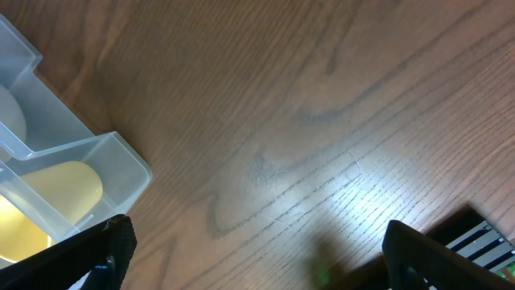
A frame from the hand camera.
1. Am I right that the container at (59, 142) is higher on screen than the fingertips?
yes
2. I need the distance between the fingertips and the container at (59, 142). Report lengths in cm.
~30.2 cm
